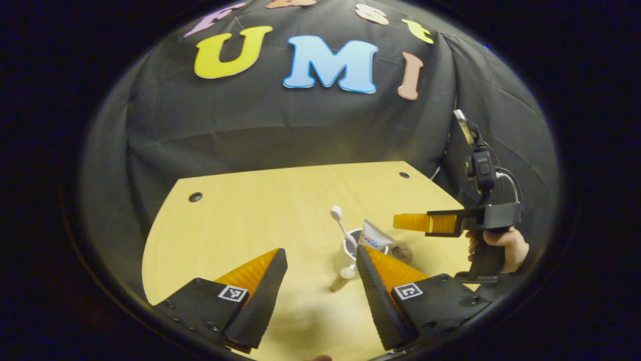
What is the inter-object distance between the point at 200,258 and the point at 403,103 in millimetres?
1078

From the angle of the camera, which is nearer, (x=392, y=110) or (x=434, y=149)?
(x=392, y=110)

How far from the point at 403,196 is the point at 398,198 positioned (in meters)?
0.035

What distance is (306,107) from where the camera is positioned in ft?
1.988

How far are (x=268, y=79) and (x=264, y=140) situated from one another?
0.303 m

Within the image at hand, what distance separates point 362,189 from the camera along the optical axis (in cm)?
59.3

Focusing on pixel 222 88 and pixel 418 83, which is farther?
pixel 418 83

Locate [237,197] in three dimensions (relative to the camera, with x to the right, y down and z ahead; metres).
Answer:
(-0.282, 0.060, 0.485)

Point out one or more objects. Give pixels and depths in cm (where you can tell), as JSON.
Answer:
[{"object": "white cup", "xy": [345, 255], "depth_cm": 24.8}, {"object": "pale wood desk", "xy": [240, 220], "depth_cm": 39.6}, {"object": "brush", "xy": [342, 229]}, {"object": "paste", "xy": [375, 235]}]

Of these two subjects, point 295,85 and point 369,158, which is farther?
point 369,158

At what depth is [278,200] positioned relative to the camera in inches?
19.57

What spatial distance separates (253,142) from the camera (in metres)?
0.625

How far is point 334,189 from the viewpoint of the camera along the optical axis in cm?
57.9

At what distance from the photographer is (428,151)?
2.690 ft

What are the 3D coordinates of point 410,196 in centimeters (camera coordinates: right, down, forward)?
(36.6, 6.5, 57.3)

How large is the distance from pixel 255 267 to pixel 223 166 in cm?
68.9

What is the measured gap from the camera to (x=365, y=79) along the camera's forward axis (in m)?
0.561

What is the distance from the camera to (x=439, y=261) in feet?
0.956
